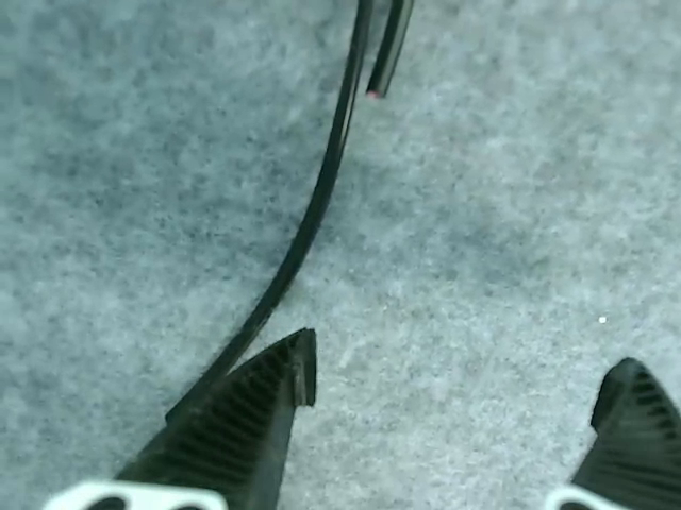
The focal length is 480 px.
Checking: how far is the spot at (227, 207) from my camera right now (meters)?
0.13 m.

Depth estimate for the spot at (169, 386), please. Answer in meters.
Approximately 0.14 m.

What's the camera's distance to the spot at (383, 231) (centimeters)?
Its depth is about 13 cm.

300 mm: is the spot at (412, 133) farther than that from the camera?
No.

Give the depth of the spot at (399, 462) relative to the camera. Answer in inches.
I'd say 6 in.

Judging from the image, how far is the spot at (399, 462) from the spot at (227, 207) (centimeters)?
Just about 9 cm.

